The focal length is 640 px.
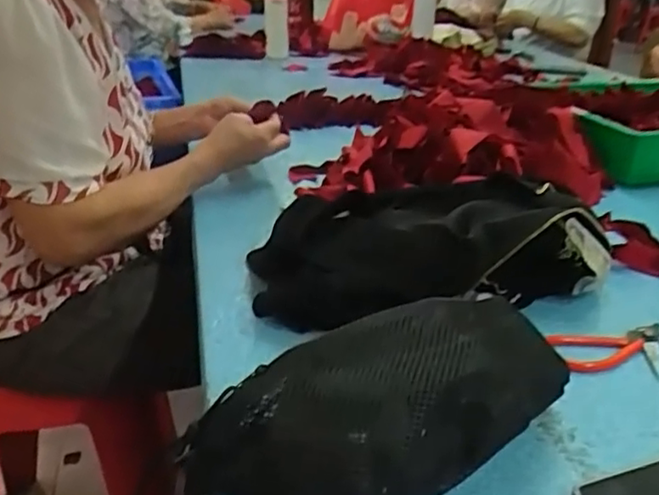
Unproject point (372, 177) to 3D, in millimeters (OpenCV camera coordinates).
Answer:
(53, -87, 795)

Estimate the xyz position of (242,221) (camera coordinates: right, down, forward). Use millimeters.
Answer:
(-111, -33, 819)

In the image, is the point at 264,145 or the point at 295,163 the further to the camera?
the point at 295,163

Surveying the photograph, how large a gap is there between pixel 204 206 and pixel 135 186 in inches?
4.69

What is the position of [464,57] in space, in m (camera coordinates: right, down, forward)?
(0.298, -0.420, 1.415)

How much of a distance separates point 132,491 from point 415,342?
73.2 centimetres

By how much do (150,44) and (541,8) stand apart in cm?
136.1

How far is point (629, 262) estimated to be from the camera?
0.679 meters

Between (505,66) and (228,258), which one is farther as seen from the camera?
(505,66)

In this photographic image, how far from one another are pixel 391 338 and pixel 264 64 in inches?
50.81

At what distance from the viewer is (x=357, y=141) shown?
91.0cm

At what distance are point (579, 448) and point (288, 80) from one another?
1.305 meters

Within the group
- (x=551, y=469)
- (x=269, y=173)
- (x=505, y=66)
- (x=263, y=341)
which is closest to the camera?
(x=551, y=469)

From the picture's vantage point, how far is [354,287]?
1.874 ft

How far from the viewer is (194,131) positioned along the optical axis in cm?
99.4

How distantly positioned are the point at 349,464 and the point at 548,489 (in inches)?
5.56

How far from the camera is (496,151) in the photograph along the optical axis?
770 millimetres

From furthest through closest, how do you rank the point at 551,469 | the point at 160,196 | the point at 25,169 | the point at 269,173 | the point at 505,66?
the point at 505,66, the point at 269,173, the point at 160,196, the point at 25,169, the point at 551,469

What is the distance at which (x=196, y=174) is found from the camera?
81.8cm

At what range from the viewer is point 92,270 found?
0.814 m

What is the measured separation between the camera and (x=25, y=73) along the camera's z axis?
628 mm

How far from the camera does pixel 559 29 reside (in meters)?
2.085
